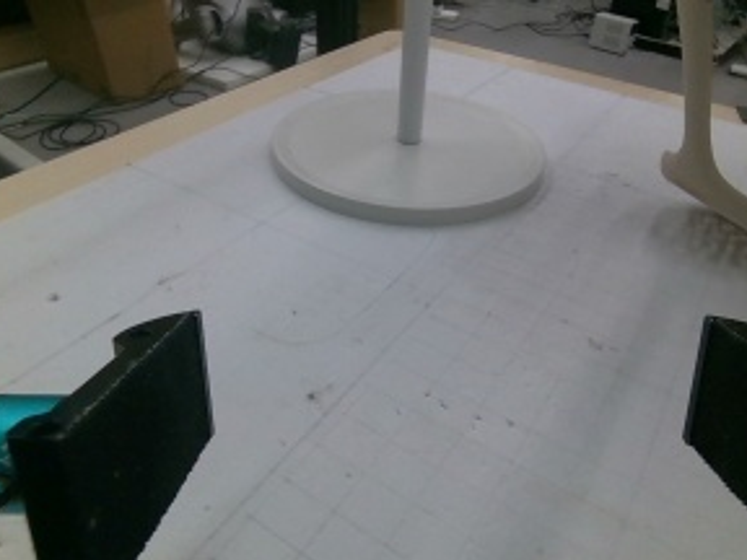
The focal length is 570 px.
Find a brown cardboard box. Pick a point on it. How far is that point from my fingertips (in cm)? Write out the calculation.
Where the fingertips would meet: at (439, 348), depth ≈ 11.4 cm
Brown cardboard box: at (107, 37), depth ≈ 188.7 cm
Forward = object depth - fingertip depth = 188.7 - 11.4 = 177.3 cm
Right of the fingertips ≈ -97.0 cm
Down from the fingertips ≈ -93.3 cm
Straight-line distance = √(forward² + right² + down²) = √(177.3² + (-97.0)² + (-93.3)²) = 222.6 cm
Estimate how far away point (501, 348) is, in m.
0.287
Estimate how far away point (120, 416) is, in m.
0.074
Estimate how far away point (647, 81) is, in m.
2.500
